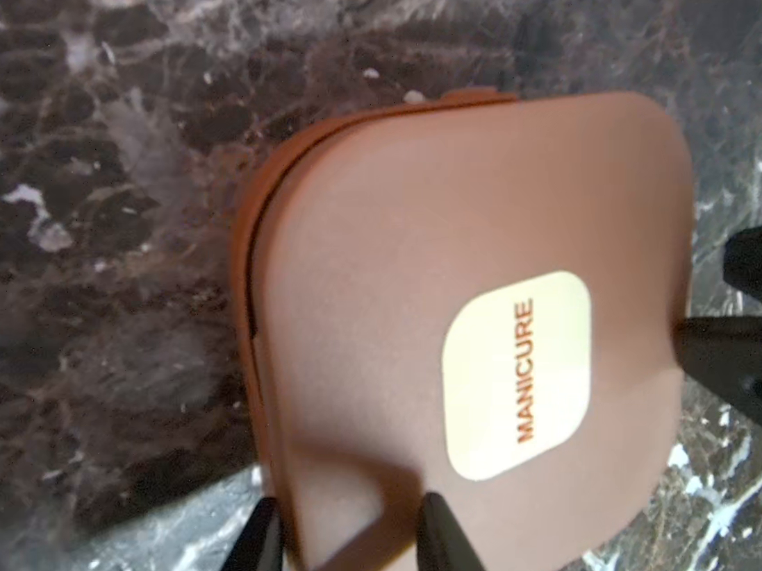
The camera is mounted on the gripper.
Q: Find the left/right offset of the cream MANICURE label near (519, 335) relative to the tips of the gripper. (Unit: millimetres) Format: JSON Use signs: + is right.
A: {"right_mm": 36}
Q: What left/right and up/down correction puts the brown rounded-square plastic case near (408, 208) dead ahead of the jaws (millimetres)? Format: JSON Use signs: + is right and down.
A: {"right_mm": 11, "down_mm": -58}
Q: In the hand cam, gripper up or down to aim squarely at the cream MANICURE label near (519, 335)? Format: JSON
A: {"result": "up"}
